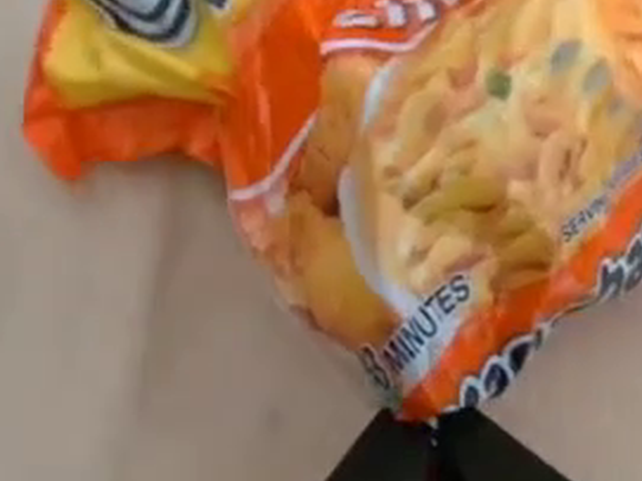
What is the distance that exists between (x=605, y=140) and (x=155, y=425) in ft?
0.267

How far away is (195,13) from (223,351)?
0.174ft

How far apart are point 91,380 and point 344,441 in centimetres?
4.3

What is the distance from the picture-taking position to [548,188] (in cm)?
9.3

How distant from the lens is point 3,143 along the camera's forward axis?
0.464 feet

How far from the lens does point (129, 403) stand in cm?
12.6

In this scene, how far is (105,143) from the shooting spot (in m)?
0.129

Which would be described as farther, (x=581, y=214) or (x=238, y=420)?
(x=238, y=420)

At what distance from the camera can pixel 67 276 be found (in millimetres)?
133

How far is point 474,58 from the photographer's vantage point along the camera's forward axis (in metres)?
0.095

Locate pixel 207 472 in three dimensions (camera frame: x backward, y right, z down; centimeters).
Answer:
(-12.2, -1.8, 3.7)

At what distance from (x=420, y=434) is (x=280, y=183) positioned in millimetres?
37

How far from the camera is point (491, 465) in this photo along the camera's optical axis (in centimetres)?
7.9

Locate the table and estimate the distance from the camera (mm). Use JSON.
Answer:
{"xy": [81, 477], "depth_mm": 124}

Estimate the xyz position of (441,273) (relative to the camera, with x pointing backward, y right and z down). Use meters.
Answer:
(-0.092, 0.015, 0.004)

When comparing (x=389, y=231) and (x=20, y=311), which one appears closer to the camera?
(x=389, y=231)

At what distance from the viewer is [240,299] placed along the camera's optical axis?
131mm
